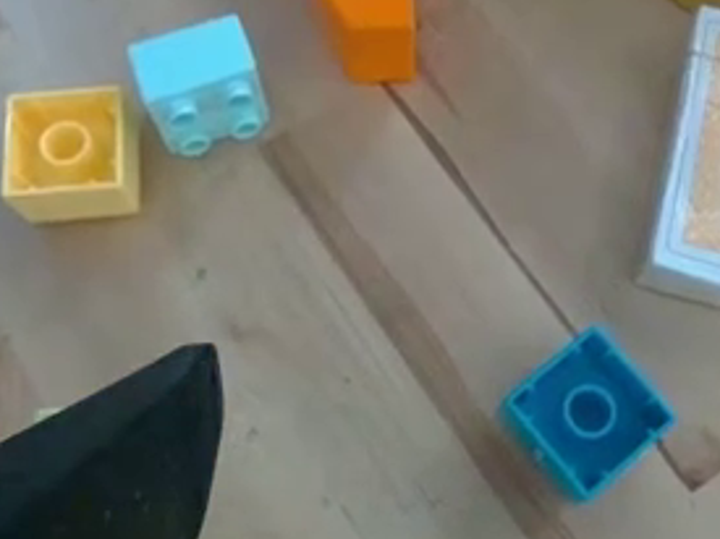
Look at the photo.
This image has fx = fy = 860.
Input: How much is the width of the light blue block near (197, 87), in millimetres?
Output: Around 31 mm, I'd say.
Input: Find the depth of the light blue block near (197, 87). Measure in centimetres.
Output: Approximately 23.2 cm.
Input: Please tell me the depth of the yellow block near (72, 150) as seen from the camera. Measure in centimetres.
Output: Its depth is about 23.9 cm.
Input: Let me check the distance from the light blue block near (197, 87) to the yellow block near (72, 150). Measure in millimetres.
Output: Roughly 42 mm in a straight line.
